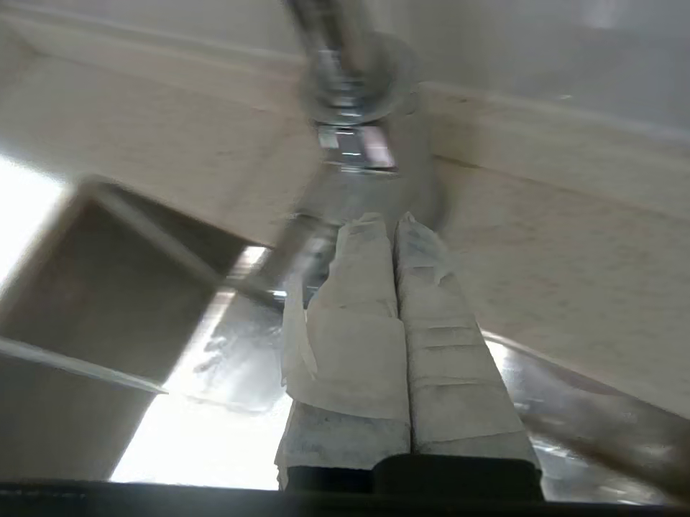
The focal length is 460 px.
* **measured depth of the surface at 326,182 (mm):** 205
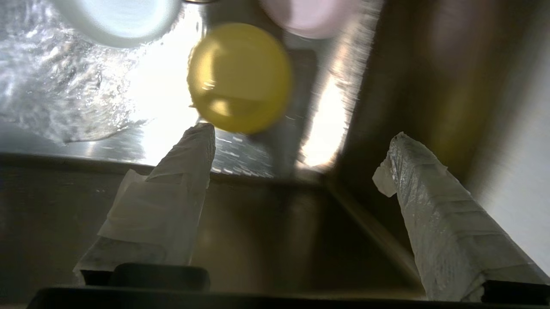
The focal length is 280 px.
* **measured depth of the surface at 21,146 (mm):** 310
